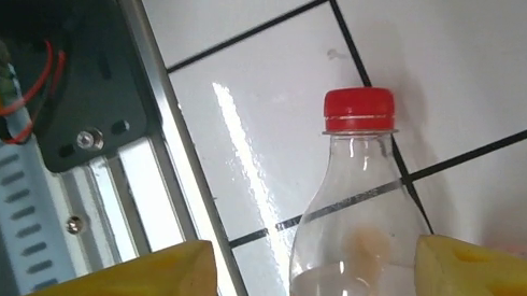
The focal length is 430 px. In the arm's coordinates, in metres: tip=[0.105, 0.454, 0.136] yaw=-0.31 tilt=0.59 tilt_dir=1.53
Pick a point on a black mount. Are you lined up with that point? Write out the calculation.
Black mount: at (79, 109)
Going straight down, the gripper lands at: (352, 202)
Gap right in the image ≈ -0.150 m
Gap up in the image ≈ 0.048 m
Image right, in the arm's axes = (cos(yaw), sin(yaw)) = (cos(-0.31), sin(-0.31)) = (0.952, -0.305)
Image up, in the arm's axes = (-sin(yaw), cos(yaw)) = (0.305, 0.952)
Move = gap right * image right + gap up * image up = -0.150 * (0.952, -0.305) + 0.048 * (0.305, 0.952) = (-0.128, 0.091) m
Goal = tip + move = (0.105, 0.454) + (-0.128, 0.091) = (-0.023, 0.545) m
Length of the move = sqrt((-0.128)^2 + 0.091^2) = 0.157 m
Lined up (within 0.02 m)? 0.157 >= 0.02, so no
